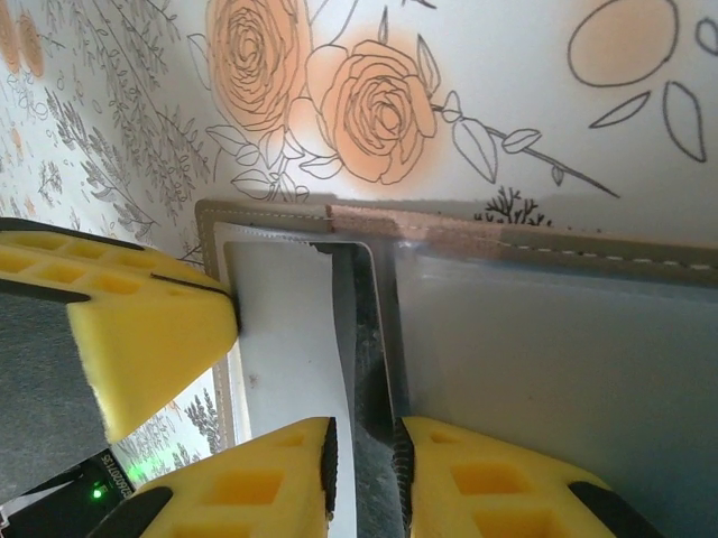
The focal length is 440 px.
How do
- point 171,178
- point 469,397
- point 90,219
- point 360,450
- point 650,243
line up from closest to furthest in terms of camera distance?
point 650,243
point 469,397
point 360,450
point 171,178
point 90,219

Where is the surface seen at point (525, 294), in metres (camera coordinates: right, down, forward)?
(0.027, 0.004, 0.073)

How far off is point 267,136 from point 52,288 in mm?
59

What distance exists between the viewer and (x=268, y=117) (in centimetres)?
10.7

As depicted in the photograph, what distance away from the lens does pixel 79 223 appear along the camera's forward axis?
0.23 metres

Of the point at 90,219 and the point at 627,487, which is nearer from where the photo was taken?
the point at 627,487

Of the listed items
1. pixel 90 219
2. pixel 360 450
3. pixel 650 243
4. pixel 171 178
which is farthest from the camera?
pixel 90 219

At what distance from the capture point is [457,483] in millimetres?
67

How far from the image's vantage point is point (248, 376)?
0.14 meters

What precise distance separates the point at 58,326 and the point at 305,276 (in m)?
0.05

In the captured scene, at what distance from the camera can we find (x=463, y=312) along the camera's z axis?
0.08 metres

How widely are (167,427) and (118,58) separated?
0.17m

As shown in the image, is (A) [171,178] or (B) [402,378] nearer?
(B) [402,378]

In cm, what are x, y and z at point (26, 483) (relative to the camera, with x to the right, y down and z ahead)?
(-7.6, 4.8, 9.8)

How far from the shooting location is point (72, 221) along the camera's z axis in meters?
0.24

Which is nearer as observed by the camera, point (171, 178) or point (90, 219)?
point (171, 178)

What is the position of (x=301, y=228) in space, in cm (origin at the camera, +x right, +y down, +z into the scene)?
(-1.5, -1.0, 10.7)

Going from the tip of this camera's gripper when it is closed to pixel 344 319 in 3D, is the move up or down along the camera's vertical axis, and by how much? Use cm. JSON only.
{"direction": "up", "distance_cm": 2.4}

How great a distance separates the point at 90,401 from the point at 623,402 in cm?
10.5

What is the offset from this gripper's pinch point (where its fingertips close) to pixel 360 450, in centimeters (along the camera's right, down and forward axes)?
(-0.2, 0.9, 1.5)

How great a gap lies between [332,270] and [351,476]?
56 millimetres

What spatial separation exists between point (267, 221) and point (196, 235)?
0.04 metres

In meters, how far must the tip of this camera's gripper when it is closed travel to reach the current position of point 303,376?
0.03

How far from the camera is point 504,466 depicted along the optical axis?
70 millimetres

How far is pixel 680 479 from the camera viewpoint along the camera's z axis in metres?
0.06

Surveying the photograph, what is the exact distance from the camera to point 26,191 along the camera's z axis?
0.952ft

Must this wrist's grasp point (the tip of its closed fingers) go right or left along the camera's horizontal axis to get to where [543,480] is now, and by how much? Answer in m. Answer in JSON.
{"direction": "right", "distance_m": 0.025}
